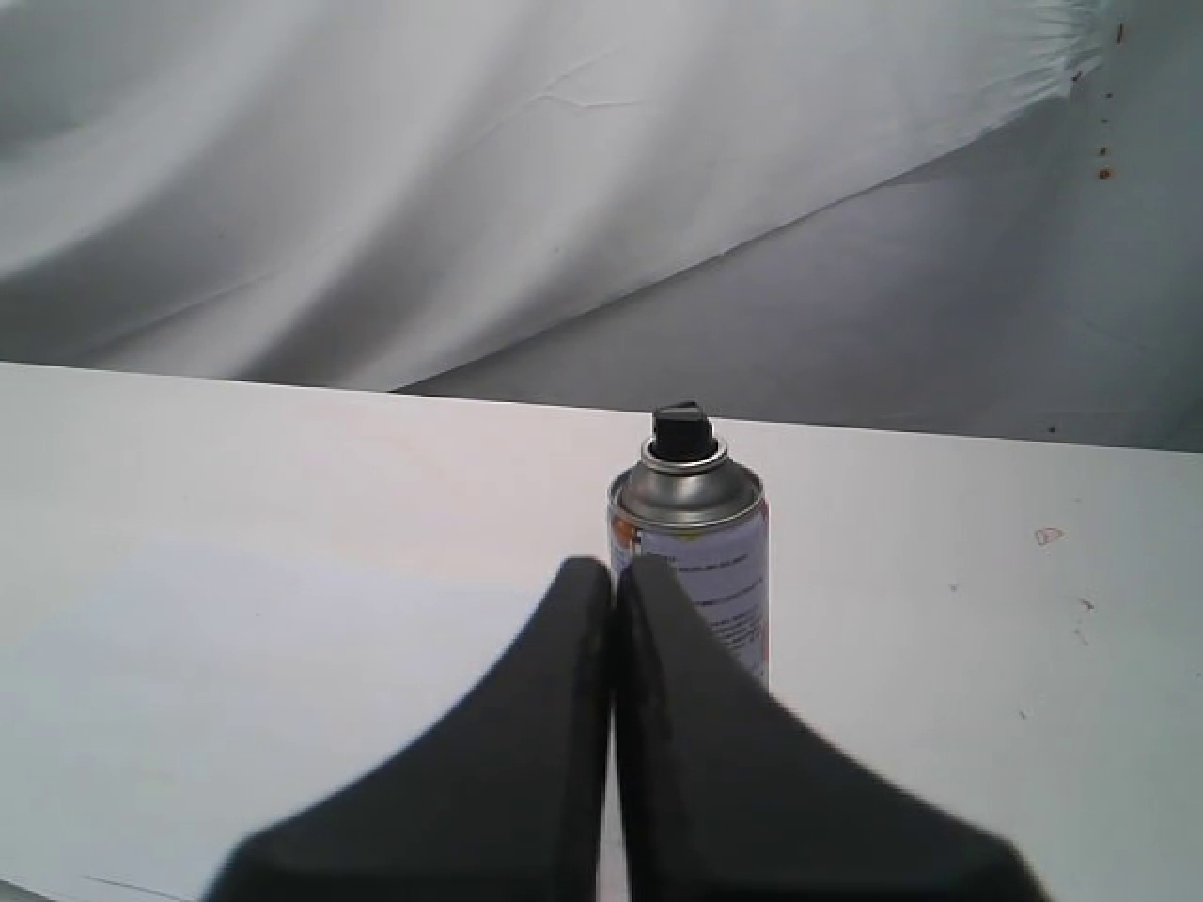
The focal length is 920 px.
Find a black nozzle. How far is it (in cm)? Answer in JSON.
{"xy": [683, 431], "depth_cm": 33.4}
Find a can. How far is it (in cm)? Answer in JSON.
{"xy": [690, 508], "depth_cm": 32.3}
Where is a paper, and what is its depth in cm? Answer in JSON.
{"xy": [207, 696], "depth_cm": 45.3}
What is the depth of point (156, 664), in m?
0.479
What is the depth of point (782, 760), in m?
0.070
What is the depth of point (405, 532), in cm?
59.2
